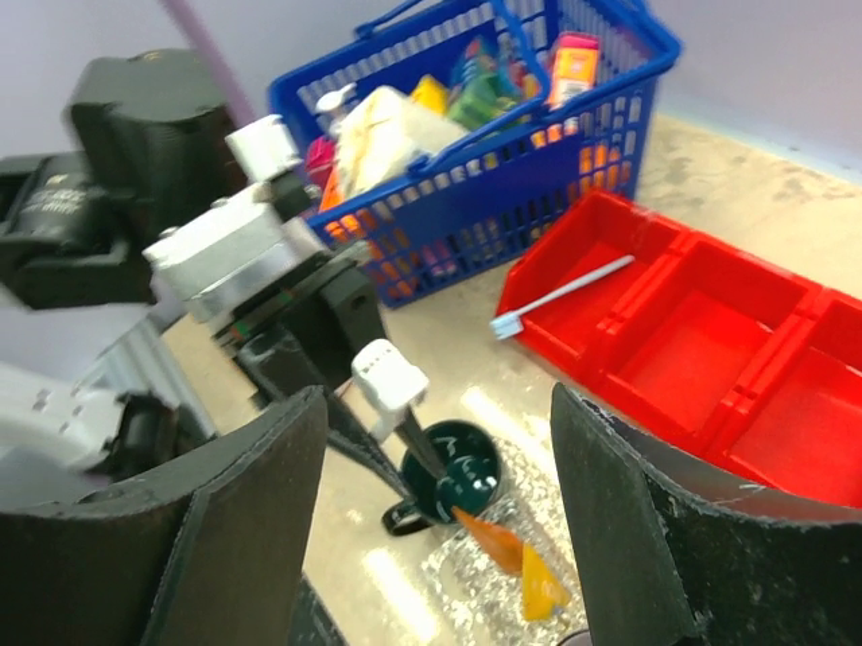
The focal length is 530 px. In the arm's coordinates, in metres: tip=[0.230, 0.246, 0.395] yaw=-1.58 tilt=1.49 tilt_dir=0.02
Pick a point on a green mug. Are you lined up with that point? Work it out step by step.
Green mug: pixel (468, 451)
Going straight down, the gripper lands at: (551, 569)
Offset right in the picture ≈ -0.073 m
Offset up in the picture ≈ 0.121 m
Picture right, in the arm's axes = (cos(yaw), sin(yaw)) = (cos(-1.58), sin(-1.58)) = (-0.009, -1.000)
Picture up, in the arm's axes = (-sin(yaw), cos(yaw)) = (1.000, -0.009)
Move = offset right × picture right + offset up × picture up = -0.073 × (-0.009, -1.000) + 0.121 × (1.000, -0.009) = (0.122, 0.072) m
New position = tip + move = (0.230, 0.246) + (0.122, 0.072) = (0.352, 0.318) m
Distance to move = √(0.122² + 0.072²) = 0.142 m
Lined up (within 0.02 m)? 0.142 ≥ 0.02, so no
